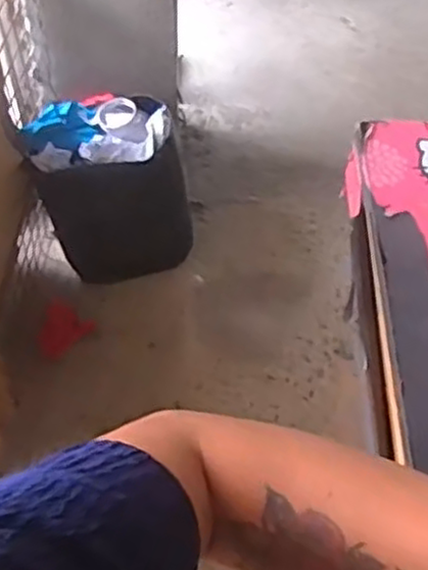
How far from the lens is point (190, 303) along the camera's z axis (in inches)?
66.56

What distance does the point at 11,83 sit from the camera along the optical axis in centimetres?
152.4

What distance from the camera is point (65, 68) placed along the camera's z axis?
157.6 centimetres

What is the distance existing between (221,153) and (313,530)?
73.25 inches

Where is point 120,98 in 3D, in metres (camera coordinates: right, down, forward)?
(-0.203, -0.404, 1.559)

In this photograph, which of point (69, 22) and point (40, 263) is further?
point (40, 263)

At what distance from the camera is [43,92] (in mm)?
1603

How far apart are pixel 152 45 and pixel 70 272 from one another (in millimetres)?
594

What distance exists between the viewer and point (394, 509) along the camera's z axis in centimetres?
34.7

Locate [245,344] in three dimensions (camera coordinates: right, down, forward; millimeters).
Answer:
(70, 129, 1659)

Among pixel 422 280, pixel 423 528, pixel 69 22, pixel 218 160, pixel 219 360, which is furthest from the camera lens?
pixel 218 160

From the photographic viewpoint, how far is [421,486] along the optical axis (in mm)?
352

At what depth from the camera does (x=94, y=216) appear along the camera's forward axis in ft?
5.393

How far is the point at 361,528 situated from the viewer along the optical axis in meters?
0.346

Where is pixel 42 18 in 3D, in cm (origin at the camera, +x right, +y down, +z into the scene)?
(-35.5, -55.2, 147.9)

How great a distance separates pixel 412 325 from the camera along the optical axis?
59.7 centimetres

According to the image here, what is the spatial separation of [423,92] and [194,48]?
76.1 centimetres

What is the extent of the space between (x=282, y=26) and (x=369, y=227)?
199.8cm

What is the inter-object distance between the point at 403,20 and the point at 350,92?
1.179 feet

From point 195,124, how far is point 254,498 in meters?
1.846

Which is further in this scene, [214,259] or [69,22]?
[214,259]

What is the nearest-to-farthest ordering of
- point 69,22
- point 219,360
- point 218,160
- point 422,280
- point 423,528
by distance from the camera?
point 423,528
point 422,280
point 69,22
point 219,360
point 218,160
